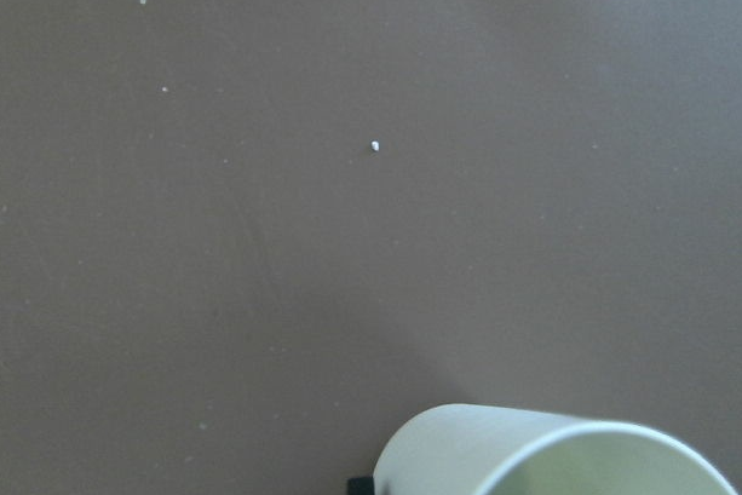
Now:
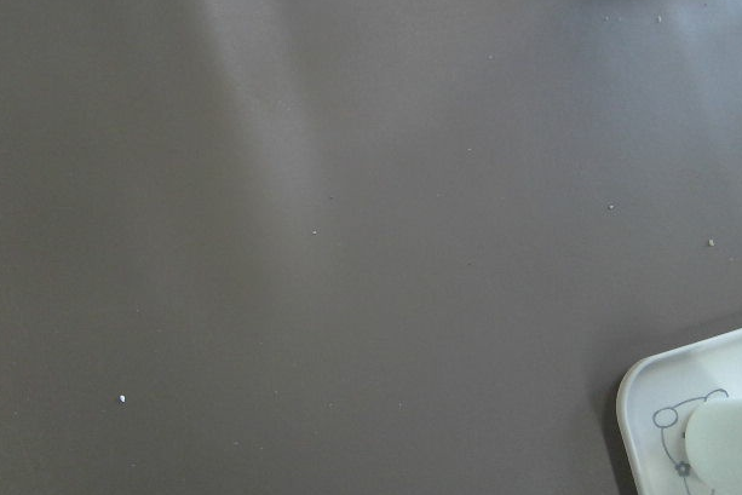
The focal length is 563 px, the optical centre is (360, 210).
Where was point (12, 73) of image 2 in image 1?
out of view
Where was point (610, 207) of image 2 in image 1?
out of view
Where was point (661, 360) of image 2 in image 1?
out of view
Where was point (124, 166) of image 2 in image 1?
out of view
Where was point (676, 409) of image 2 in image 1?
out of view
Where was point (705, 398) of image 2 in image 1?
out of view
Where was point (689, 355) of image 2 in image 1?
out of view
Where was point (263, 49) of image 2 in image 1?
out of view
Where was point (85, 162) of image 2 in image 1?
out of view
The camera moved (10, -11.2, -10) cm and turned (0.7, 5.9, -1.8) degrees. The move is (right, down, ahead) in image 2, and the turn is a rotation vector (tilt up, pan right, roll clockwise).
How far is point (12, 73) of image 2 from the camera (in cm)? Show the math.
Match in image 1: out of view, so can't triangulate
Depth by eye: about 32.2 cm
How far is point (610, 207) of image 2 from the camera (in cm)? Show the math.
Match in image 1: out of view, so can't triangulate
Depth by eye: about 38.4 cm
